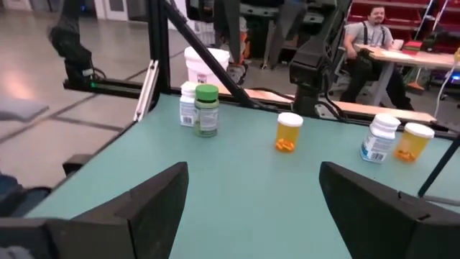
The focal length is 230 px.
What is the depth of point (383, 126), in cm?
40.9
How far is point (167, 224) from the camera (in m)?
0.082
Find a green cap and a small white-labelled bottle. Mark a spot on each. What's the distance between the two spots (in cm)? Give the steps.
Green cap: pixel (206, 91), depth ≈ 42.8 cm
Small white-labelled bottle: pixel (379, 140), depth ≈ 41.3 cm
Offset in the image plane ≈ 32.3 cm
Depth offset = 42.8 - 41.3 = 1.5 cm
Distance = √(offset in the image plane² + depth offset²) = √(32.3² + 1.5²) = 32.3 cm
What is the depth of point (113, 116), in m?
2.205
